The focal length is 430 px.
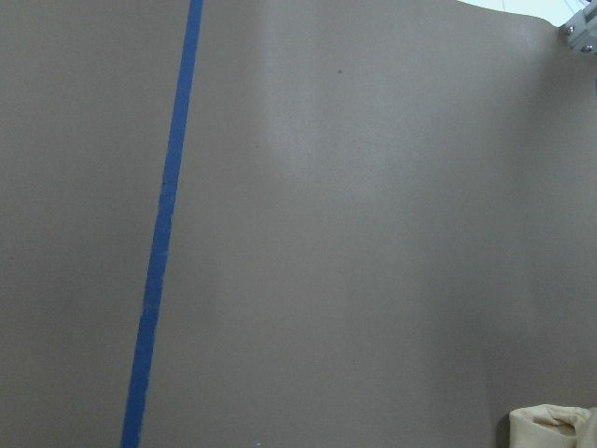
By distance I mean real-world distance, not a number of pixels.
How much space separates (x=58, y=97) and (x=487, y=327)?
33.4cm

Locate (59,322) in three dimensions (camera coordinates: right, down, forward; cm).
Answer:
(-13.4, 5.4, 24.3)

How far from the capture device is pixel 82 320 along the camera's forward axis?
24.6 centimetres

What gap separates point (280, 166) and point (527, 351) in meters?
0.22

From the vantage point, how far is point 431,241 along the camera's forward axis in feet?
1.06

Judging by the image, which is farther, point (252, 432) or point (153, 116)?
point (153, 116)

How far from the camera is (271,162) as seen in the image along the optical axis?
311 mm

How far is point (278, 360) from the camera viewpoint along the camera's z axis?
0.876 feet

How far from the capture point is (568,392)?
12.19 inches

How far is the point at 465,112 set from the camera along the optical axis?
37.6 cm

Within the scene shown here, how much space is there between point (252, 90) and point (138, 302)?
0.17 m

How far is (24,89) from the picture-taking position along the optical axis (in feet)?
0.92

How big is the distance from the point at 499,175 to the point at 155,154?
10.77 inches

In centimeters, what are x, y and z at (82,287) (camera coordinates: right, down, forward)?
(-12.6, 3.5, 25.2)

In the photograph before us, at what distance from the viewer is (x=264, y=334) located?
0.27 m

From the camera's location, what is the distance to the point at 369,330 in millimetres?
289

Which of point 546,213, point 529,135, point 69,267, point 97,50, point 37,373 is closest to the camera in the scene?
point 37,373

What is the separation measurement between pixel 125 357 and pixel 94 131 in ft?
0.48

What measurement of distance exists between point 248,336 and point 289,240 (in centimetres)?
6.9

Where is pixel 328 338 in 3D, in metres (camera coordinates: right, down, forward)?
(0.019, 0.072, 0.280)

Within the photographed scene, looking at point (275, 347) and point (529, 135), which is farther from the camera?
point (529, 135)

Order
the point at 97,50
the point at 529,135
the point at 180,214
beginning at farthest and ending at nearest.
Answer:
the point at 529,135, the point at 97,50, the point at 180,214

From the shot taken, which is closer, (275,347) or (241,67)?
(275,347)
